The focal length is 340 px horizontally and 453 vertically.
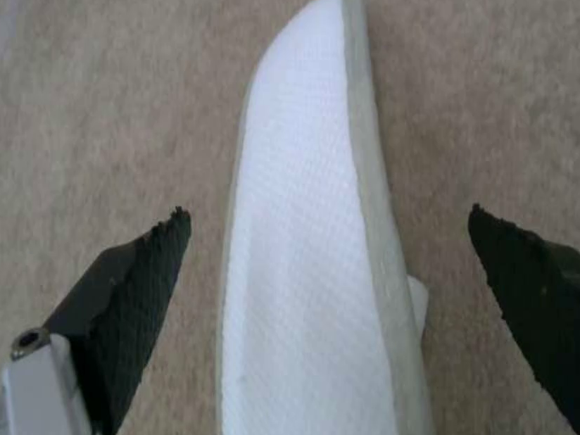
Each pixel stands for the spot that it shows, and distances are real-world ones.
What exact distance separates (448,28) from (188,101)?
0.628 ft

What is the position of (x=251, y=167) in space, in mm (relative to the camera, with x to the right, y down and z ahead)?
(-20, -20, 187)

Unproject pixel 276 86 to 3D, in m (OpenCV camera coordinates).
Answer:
(-0.007, -0.056, 0.195)

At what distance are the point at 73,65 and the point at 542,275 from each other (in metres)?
0.46

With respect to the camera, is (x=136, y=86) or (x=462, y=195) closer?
(x=462, y=195)

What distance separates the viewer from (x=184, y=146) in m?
0.27

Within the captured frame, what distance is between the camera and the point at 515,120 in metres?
0.15

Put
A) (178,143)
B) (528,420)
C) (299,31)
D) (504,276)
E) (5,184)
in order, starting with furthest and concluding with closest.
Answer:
(5,184), (178,143), (299,31), (528,420), (504,276)

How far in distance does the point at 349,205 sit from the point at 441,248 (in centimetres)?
5.1

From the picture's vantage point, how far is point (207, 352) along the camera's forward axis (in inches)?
8.22

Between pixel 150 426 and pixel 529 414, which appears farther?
pixel 150 426

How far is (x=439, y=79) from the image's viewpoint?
0.18 m

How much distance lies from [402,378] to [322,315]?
1.54 inches

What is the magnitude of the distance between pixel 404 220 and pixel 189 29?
231 millimetres

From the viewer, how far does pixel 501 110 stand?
0.521ft

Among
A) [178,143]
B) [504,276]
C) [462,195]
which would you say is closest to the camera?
[504,276]

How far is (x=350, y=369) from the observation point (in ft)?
0.40

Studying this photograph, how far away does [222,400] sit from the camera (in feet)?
0.55

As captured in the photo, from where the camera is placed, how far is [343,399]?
0.397ft

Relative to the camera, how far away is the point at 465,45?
0.17 m

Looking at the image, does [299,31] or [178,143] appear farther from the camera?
[178,143]

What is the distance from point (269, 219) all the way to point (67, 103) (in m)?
0.32

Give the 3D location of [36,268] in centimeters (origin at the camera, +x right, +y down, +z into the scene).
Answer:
(-23.5, 3.6, 32.6)
